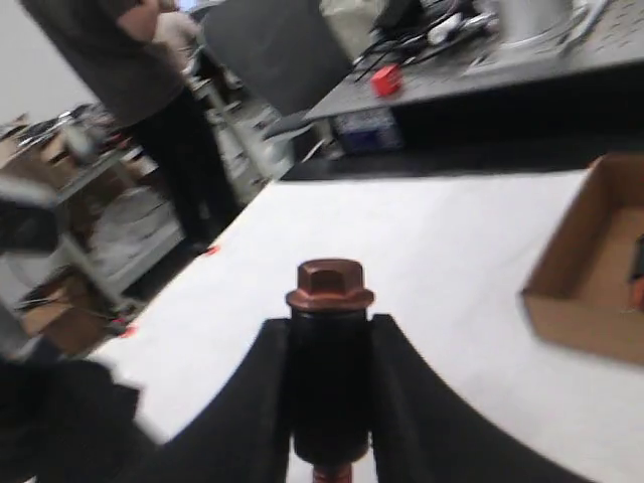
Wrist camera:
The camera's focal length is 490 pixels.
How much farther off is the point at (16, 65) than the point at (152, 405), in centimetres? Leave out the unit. 224.2
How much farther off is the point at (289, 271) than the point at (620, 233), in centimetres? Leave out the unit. 23.8
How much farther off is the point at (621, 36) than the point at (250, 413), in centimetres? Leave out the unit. 51.1
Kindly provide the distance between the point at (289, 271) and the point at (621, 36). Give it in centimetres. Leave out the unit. 49.8
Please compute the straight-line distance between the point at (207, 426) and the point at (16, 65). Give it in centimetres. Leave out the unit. 337.0
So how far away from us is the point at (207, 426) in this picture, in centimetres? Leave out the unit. 7.9
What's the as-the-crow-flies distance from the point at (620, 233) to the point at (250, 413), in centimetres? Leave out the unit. 42.8
